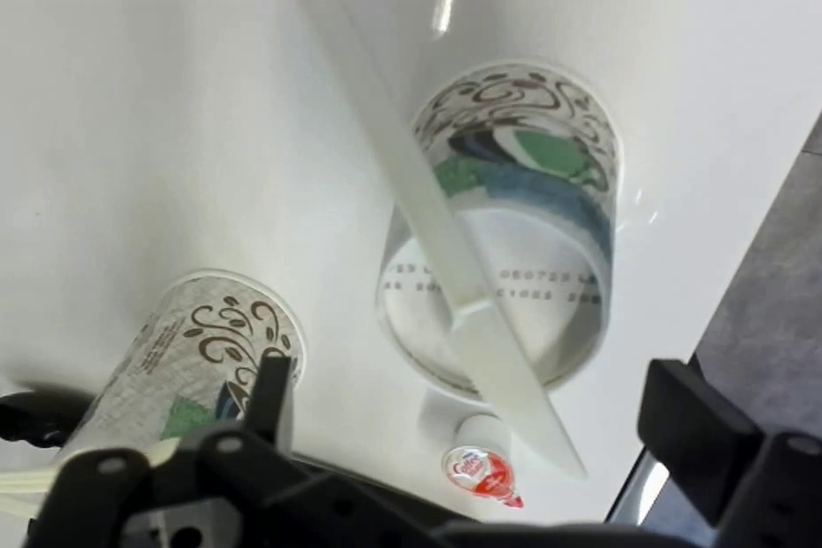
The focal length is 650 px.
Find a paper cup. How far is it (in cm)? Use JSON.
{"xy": [220, 324], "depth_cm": 29.9}
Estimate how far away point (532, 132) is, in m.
0.197
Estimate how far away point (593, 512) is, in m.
0.355
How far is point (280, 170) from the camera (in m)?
0.291
